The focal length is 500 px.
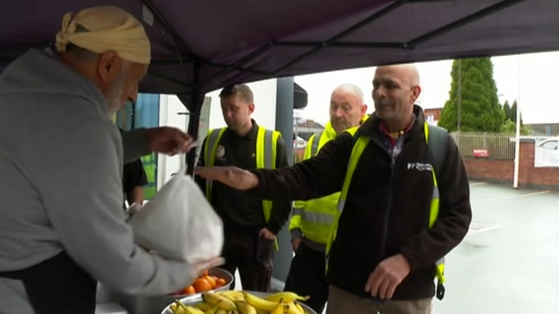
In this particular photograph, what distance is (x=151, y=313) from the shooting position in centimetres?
165

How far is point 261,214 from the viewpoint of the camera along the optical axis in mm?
2898

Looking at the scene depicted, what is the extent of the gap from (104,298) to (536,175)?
20.8ft

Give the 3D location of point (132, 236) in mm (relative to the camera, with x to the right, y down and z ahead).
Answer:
(-312, 168, 1072)

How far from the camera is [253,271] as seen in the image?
9.50 ft

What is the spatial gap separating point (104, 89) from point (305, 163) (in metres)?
1.07

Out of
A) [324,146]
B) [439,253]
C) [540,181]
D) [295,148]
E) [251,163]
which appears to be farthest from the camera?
[540,181]

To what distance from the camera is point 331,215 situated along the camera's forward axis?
2617 mm

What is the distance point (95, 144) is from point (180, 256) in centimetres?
32

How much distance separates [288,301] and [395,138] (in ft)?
2.47

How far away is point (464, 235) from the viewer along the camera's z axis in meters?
1.83

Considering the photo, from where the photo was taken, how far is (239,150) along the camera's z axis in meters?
2.96

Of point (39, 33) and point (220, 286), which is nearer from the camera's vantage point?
point (220, 286)

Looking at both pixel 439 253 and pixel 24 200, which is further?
pixel 439 253

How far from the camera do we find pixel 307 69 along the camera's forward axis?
7.28ft

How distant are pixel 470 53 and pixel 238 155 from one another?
154 cm

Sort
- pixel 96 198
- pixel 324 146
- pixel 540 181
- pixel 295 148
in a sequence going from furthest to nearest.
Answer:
1. pixel 540 181
2. pixel 295 148
3. pixel 324 146
4. pixel 96 198

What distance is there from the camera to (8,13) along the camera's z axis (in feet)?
6.94

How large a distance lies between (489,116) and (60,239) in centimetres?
827

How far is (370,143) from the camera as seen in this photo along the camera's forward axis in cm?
195

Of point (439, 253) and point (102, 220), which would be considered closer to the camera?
point (102, 220)

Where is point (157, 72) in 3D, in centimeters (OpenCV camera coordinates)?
(-65, -45, 269)

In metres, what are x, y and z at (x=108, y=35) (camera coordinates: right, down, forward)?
(-0.37, -0.26, 1.08)
